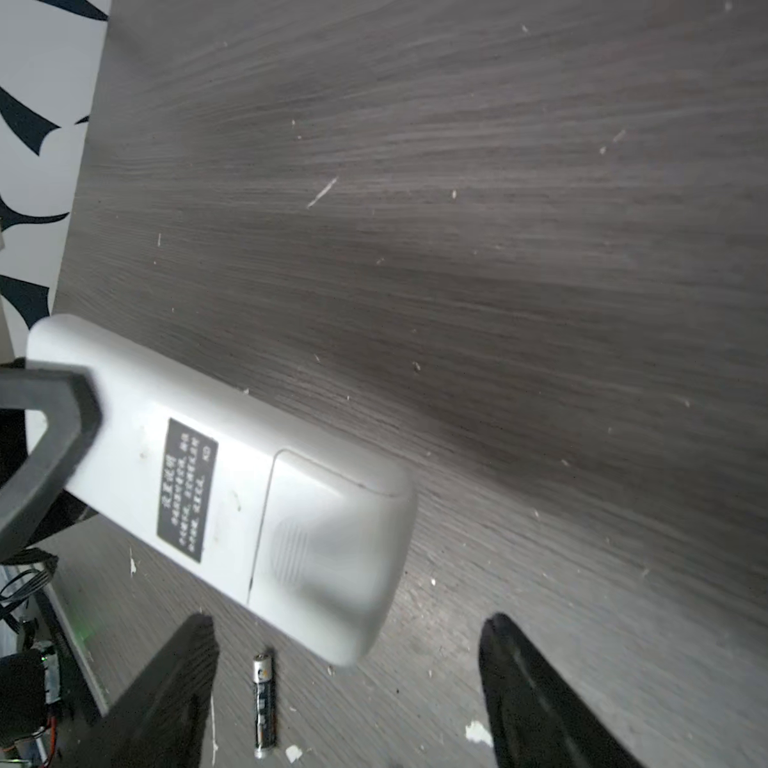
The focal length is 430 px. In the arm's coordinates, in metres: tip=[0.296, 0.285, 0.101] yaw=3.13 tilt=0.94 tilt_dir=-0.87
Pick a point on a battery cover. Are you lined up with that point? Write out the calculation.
Battery cover: at (327, 552)
Where the gripper would land if lowered vertically: (346, 635)
Error right in the image: about -0.006 m
Error up in the image: about 0.015 m
Image right, in the arm's axes = (cos(yaw), sin(yaw)) = (cos(3.13), sin(3.13)) = (-1.000, 0.012)
Image up, in the arm's axes = (-sin(yaw), cos(yaw)) = (-0.012, -1.000)
Move = error right * image right + error up * image up = -0.006 * (-1.000, 0.012) + 0.015 * (-0.012, -1.000) = (0.006, -0.015) m
Goal = tip + move = (0.296, 0.285) + (0.006, -0.015) = (0.302, 0.270) m
Distance to move = sqrt(0.006^2 + (-0.015)^2) = 0.016 m
Lined up (within 0.02 m)? 0.016 < 0.02, so yes
